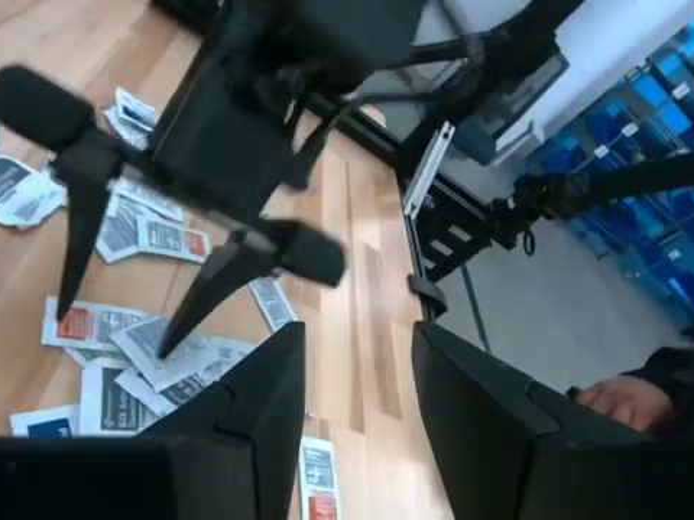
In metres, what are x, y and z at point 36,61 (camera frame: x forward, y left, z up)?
(0.371, 0.257, 0.165)

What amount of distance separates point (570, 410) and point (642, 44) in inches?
185.25

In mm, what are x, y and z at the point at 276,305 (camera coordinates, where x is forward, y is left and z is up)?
(382, 58, -37)

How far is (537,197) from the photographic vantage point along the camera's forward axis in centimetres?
79.7

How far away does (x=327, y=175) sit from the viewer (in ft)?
1.909

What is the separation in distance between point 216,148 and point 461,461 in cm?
14.7

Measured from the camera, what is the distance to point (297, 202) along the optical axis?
0.498 metres

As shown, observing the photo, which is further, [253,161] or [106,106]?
[106,106]

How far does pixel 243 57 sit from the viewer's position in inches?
8.26

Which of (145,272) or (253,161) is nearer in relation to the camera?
(253,161)

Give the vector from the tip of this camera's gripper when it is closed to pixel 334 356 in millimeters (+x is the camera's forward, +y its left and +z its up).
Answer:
(282, 14, -60)

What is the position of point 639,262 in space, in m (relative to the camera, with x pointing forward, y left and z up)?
(4.946, -2.993, -0.023)

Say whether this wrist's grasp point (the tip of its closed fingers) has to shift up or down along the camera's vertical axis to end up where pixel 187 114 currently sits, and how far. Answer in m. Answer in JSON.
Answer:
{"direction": "up", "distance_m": 0.077}

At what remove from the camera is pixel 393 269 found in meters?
0.549

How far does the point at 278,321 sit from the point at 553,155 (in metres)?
4.507

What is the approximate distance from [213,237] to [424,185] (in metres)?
0.380

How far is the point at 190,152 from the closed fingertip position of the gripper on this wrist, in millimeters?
115

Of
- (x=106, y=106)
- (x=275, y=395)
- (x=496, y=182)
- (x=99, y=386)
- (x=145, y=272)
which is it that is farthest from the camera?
(x=496, y=182)

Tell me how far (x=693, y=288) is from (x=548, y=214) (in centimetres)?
512.1

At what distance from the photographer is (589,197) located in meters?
0.751

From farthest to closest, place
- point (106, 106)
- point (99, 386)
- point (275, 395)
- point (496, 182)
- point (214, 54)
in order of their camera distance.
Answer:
point (496, 182), point (106, 106), point (99, 386), point (214, 54), point (275, 395)

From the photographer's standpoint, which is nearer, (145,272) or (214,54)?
(214,54)

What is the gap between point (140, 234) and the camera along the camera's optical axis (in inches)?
12.92

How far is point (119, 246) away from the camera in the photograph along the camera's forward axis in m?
0.312

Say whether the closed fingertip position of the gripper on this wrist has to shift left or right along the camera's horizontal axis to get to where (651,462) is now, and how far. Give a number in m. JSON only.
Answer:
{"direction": "right", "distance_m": 0.023}

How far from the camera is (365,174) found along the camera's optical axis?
658 mm

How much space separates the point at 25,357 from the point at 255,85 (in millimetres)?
184
